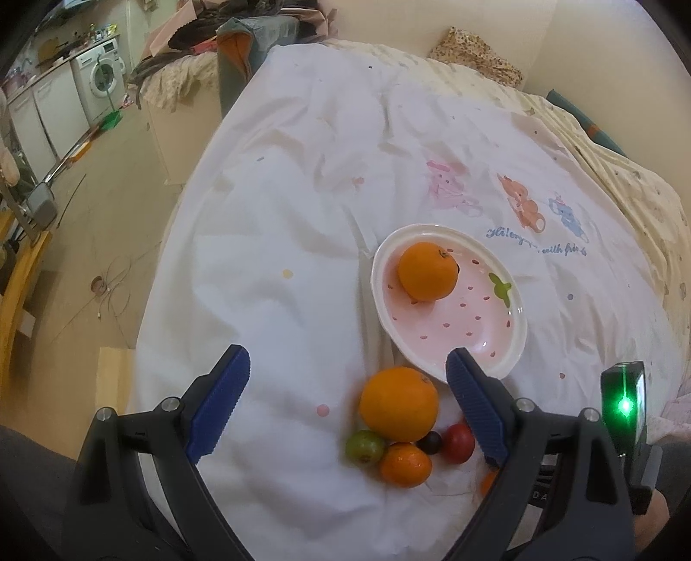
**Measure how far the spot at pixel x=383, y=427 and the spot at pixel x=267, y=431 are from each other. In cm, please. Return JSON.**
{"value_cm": 8.5}

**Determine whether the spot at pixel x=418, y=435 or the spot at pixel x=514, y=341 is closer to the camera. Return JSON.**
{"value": "spot at pixel x=418, y=435"}

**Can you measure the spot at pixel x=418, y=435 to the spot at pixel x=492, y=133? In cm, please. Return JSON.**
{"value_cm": 70.5}

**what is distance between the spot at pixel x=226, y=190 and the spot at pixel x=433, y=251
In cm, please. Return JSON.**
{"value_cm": 24.6}

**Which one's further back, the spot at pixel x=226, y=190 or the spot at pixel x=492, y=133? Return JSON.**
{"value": "spot at pixel x=492, y=133"}

